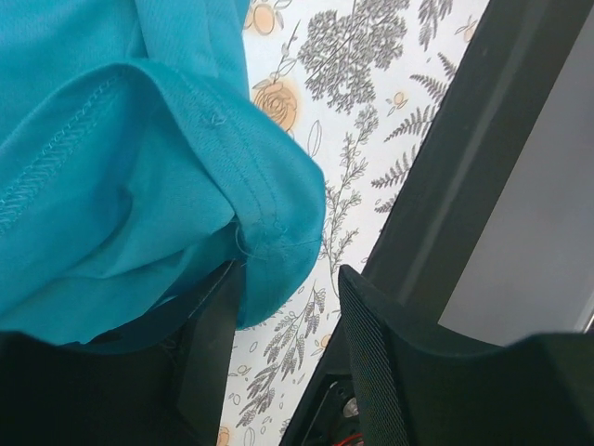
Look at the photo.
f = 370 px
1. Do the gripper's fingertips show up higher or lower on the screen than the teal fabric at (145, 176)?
In the picture, the gripper's fingertips appear lower than the teal fabric at (145, 176).
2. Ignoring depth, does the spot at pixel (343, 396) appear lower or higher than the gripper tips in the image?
The spot at pixel (343, 396) is lower in the image.
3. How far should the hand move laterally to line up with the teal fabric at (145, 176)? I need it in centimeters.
Looks like 5.2 cm left.
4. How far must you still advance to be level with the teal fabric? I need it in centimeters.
About 1.8 cm, forward only.
